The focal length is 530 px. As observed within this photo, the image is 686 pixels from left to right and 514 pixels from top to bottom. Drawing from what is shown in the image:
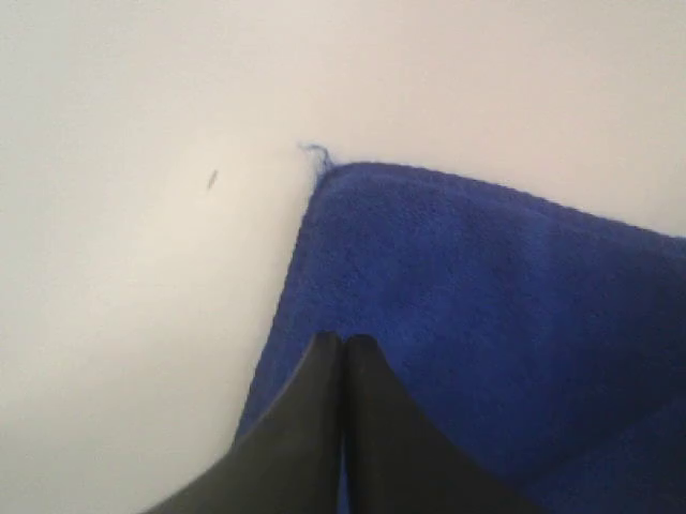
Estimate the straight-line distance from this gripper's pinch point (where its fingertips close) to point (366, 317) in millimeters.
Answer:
39

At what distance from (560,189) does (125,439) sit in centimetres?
15.3

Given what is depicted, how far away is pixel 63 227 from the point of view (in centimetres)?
17.3

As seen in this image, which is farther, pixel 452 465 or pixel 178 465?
pixel 178 465

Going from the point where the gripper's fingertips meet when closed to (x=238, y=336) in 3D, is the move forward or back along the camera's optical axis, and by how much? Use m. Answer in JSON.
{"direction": "forward", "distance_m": 0.042}

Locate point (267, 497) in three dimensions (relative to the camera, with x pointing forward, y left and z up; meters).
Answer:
(0.061, 0.008, -0.030)

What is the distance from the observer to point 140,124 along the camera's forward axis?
18.1 centimetres

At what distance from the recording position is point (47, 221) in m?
0.174

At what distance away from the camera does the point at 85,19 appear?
19.1cm

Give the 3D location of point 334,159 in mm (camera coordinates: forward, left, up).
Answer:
(174, 2, 25)

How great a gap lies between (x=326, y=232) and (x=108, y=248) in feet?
0.233

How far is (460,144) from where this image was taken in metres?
0.174

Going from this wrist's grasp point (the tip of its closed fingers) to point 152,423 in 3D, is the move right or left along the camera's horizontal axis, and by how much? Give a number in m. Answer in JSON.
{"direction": "left", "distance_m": 0.055}

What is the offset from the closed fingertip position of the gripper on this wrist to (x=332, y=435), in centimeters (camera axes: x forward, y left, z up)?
(-4.1, 0.1, 0.2)

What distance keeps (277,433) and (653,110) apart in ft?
0.532

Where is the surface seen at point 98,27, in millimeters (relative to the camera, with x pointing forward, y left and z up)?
(190, 87, 74)

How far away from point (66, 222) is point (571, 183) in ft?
0.535

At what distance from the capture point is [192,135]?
17.9cm

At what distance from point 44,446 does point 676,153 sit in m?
0.214

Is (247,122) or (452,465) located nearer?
(452,465)

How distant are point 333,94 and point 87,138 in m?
0.085

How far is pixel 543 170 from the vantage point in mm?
170

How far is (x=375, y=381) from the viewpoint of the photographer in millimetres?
93

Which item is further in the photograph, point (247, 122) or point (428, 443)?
point (247, 122)

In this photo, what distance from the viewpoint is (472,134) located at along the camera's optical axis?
17.4 cm
